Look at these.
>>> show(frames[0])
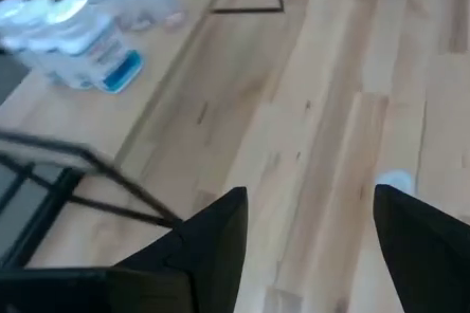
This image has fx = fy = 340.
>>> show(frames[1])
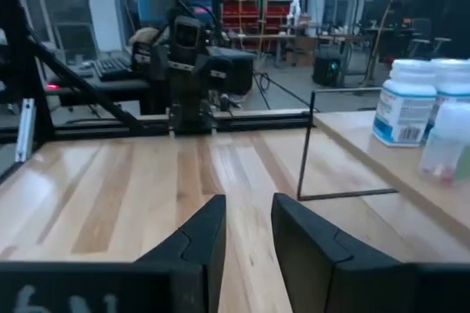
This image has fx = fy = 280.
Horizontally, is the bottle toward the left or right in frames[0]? left
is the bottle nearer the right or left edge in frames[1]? right
